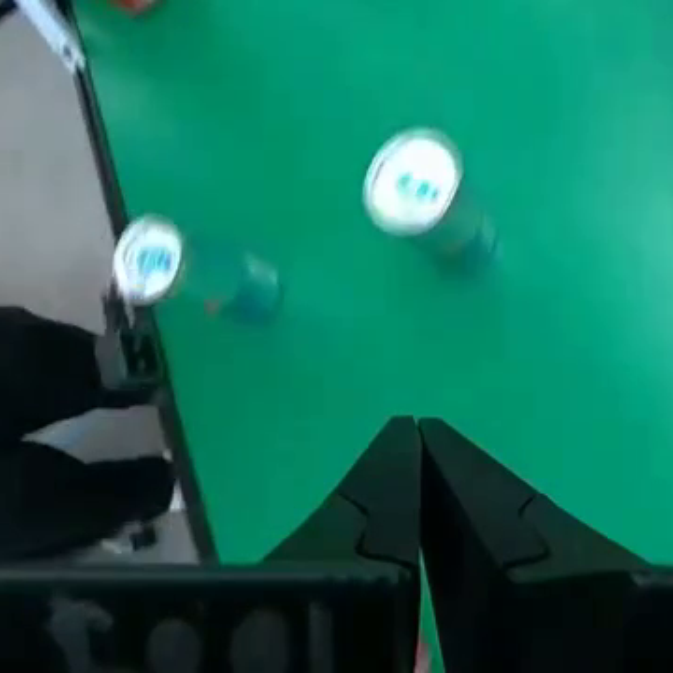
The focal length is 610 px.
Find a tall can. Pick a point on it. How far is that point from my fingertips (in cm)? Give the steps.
Where the fingertips would meet: pixel (417, 443), depth ≈ 10.9 cm
Tall can: pixel (421, 208), depth ≈ 32.0 cm
Forward = object depth − fingertip depth = 32.0 − 10.9 = 21.1 cm
Right of the fingertips ≈ 2.3 cm
Down from the fingertips ≈ -8.8 cm
Total distance = √(forward² + right² + down²) = √(21.1² + 2.3² + (-8.8)²) = 23.0 cm
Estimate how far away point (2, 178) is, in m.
1.79
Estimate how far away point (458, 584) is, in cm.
7.6
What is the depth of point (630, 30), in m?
0.42
